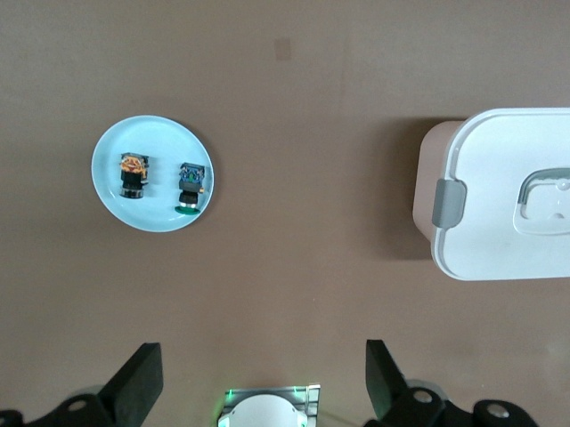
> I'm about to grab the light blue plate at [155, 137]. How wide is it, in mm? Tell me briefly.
To fit around the light blue plate at [155, 137], the fingers should spread 185mm.
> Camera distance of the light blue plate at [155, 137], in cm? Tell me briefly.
Relative to the camera, the light blue plate at [155, 137] sits at a depth of 53.1cm.
